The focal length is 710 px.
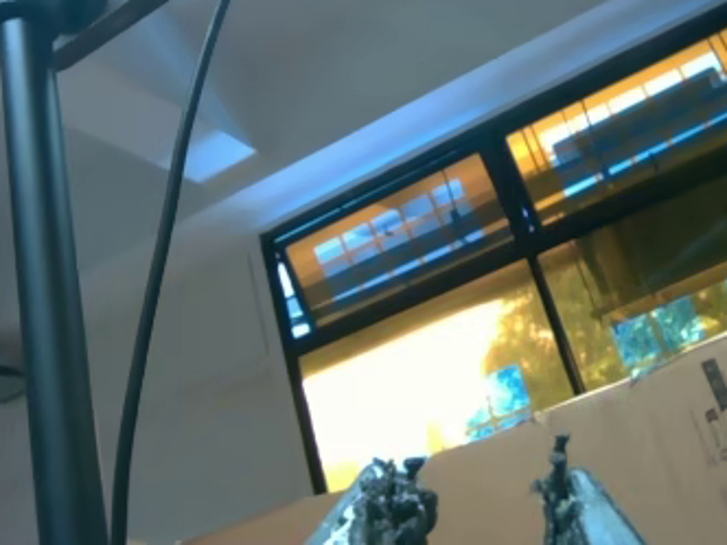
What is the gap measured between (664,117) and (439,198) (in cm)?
111.1

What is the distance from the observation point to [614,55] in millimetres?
2879

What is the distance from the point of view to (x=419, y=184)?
3468mm

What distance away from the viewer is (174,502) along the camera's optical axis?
3.630 m

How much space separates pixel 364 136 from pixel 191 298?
1.376 meters

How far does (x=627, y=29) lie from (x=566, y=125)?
54.5 cm

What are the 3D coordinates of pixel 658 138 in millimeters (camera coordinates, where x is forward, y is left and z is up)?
(2873, -1264, 575)

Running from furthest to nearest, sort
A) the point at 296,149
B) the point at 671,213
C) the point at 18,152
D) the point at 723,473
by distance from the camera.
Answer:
the point at 296,149 > the point at 671,213 > the point at 723,473 > the point at 18,152

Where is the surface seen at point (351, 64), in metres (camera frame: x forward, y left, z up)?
(3.017, 0.042, 0.880)

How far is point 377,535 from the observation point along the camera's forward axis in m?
0.074

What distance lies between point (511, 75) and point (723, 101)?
90.4 centimetres

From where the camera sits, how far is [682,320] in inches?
107.93

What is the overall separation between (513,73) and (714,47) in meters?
0.887

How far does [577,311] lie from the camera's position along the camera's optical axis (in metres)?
2.973

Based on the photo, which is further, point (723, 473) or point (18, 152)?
point (723, 473)

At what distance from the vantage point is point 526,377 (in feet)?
9.950

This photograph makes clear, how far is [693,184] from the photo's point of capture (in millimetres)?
2780

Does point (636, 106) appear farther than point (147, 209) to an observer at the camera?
No

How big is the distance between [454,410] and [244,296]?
1.227 meters

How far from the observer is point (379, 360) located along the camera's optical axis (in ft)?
11.225

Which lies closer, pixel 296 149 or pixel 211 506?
pixel 296 149

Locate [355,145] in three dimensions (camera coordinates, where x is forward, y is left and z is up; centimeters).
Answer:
(310.8, 2.3, 55.1)

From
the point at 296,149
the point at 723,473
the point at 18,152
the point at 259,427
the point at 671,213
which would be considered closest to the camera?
the point at 18,152
